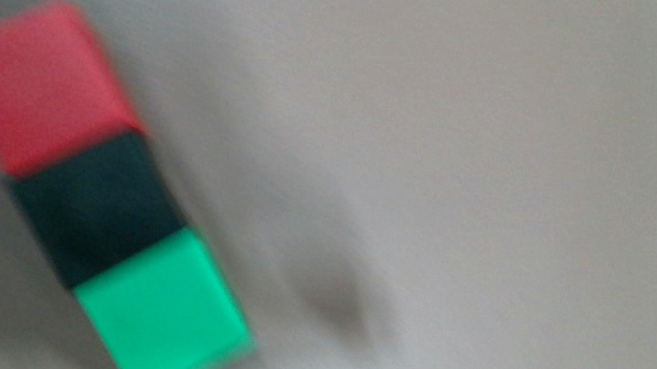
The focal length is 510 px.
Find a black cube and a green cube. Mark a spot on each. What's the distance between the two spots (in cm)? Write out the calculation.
Black cube: at (96, 211), depth ≈ 13.0 cm
Green cube: at (165, 313), depth ≈ 13.2 cm
Gap in the image plane ≈ 3.2 cm
Depth gap = 13.2 − 13.0 = 0.2 cm
Straight-line distance = √(gap in the image plane² + depth gap²) = √(3.2² + 0.2²) = 3.2 cm
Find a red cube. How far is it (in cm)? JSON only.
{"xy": [32, 88], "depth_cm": 12.7}
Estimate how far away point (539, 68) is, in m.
0.198
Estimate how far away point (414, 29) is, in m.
0.188
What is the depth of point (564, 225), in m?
0.203
